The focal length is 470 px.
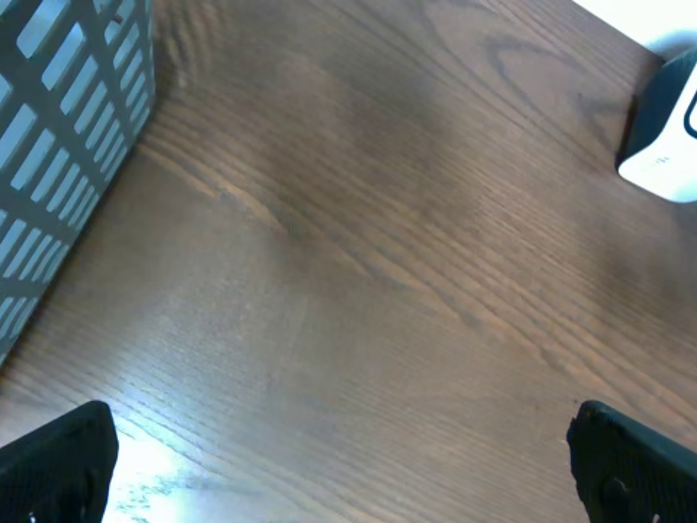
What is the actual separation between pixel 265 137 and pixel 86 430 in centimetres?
32.5

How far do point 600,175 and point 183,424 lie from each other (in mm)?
429

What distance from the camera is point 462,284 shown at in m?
0.405

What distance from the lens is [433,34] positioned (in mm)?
434

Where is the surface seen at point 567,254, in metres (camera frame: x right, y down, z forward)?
(0.199, -0.006, 0.433)

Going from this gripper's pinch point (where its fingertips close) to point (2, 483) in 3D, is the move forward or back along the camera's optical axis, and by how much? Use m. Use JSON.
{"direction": "back", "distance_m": 0.027}

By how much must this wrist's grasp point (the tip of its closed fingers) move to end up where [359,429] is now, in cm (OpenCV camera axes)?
(1.1, 9.7, 27.2)

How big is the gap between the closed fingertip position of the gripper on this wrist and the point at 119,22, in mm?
210

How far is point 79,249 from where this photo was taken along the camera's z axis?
33.7 centimetres

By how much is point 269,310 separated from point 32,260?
16.5 centimetres

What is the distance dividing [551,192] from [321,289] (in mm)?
234

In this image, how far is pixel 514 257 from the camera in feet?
1.378

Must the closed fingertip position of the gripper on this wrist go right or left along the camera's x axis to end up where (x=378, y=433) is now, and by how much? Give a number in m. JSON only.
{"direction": "right", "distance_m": 0.026}

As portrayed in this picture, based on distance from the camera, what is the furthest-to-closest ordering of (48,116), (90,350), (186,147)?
(186,147) → (90,350) → (48,116)

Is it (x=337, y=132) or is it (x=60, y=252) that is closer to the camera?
(x=60, y=252)

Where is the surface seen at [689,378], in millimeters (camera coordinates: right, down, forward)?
(320, 110, 445)

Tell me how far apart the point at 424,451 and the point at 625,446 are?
32.5cm

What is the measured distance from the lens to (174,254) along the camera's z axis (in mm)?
353

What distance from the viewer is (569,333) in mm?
422

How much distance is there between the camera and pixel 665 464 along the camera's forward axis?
0.068m

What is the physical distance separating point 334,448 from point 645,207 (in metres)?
0.372

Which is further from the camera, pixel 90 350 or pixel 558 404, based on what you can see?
pixel 558 404

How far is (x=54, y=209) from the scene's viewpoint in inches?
9.41

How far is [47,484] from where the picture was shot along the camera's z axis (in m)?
0.077

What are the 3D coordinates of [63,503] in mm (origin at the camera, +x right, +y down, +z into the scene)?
(-52, 44, 83)

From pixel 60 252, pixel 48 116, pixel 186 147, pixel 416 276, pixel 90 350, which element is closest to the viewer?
pixel 48 116

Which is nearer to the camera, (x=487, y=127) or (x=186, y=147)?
(x=186, y=147)
